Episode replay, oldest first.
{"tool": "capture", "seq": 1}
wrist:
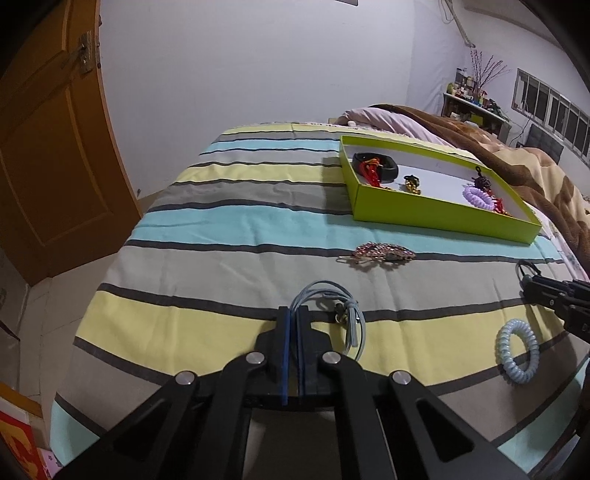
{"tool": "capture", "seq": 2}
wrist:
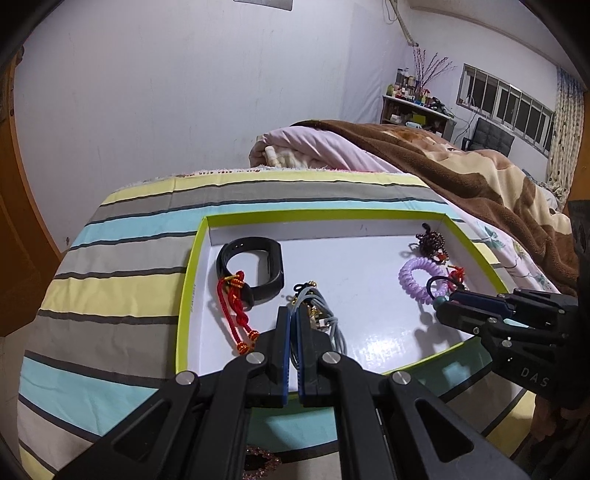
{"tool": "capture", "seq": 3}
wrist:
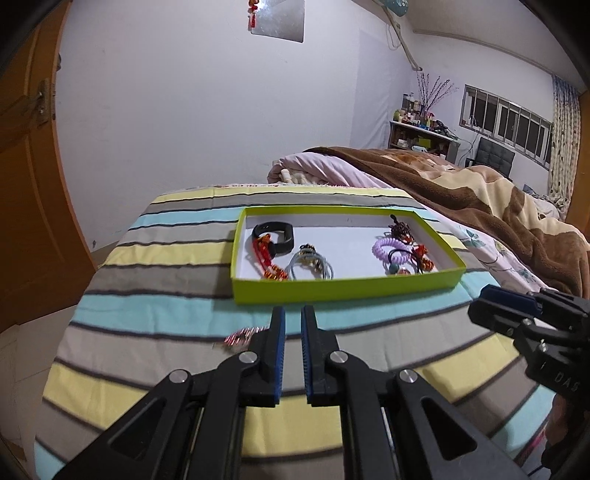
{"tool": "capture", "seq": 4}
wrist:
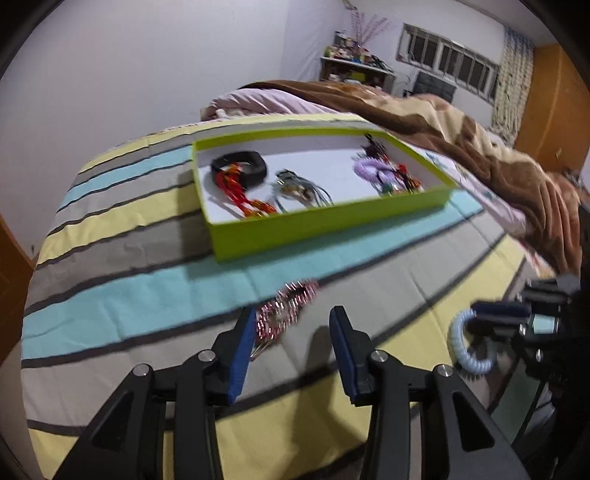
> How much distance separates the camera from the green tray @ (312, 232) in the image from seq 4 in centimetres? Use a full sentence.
The distance between the camera and the green tray @ (312, 232) in the image from seq 4 comes out to 16.5 cm.
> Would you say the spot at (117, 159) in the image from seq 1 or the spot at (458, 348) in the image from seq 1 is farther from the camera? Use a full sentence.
Between the spot at (117, 159) in the image from seq 1 and the spot at (458, 348) in the image from seq 1, the greater distance from the camera belongs to the spot at (117, 159) in the image from seq 1.
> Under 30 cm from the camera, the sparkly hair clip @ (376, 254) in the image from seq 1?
yep
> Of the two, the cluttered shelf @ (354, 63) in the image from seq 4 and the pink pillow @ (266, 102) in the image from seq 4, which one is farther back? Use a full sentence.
Of the cluttered shelf @ (354, 63) in the image from seq 4 and the pink pillow @ (266, 102) in the image from seq 4, the more distant from the viewpoint is the cluttered shelf.
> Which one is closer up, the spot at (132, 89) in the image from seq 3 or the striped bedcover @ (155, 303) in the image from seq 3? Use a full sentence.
Of the spot at (132, 89) in the image from seq 3 and the striped bedcover @ (155, 303) in the image from seq 3, the shallower in depth is the striped bedcover @ (155, 303) in the image from seq 3.
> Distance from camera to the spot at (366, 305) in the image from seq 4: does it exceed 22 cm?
nope
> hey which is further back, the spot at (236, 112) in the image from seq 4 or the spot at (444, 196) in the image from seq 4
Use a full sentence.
In terms of distance to the camera, between the spot at (236, 112) in the image from seq 4 and the spot at (444, 196) in the image from seq 4 the larger belongs to the spot at (236, 112) in the image from seq 4.
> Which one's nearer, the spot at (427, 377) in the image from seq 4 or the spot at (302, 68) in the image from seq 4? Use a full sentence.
From the camera's viewpoint, the closer of the spot at (427, 377) in the image from seq 4 and the spot at (302, 68) in the image from seq 4 is the spot at (427, 377) in the image from seq 4.
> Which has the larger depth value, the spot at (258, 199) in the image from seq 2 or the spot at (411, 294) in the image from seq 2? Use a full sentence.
Given the spot at (258, 199) in the image from seq 2 and the spot at (411, 294) in the image from seq 2, the farther one from the lens is the spot at (258, 199) in the image from seq 2.
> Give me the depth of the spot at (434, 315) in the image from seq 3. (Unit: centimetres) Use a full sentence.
The z-distance from the camera to the spot at (434, 315) in the image from seq 3 is 20.6 cm.
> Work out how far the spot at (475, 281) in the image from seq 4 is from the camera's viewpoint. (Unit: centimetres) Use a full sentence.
The depth of the spot at (475, 281) in the image from seq 4 is 16.3 cm.
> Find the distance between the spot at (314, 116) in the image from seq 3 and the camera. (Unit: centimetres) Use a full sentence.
The range from the camera to the spot at (314, 116) in the image from seq 3 is 142.2 cm.
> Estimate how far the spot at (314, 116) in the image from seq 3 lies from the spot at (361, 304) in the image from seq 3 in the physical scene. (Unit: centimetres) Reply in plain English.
Straight-line distance, the spot at (361, 304) in the image from seq 3 to the spot at (314, 116) in the image from seq 3: 159.3 cm.
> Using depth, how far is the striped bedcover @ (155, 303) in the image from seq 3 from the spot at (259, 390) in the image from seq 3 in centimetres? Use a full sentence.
The striped bedcover @ (155, 303) in the image from seq 3 and the spot at (259, 390) in the image from seq 3 are 18.6 cm apart.
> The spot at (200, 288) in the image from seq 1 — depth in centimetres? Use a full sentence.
Measured from the camera, the spot at (200, 288) in the image from seq 1 is 13.9 cm away.
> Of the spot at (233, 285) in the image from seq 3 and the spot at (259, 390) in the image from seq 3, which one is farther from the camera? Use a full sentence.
For the spot at (259, 390) in the image from seq 3 versus the spot at (233, 285) in the image from seq 3, the deeper object is the spot at (233, 285) in the image from seq 3.
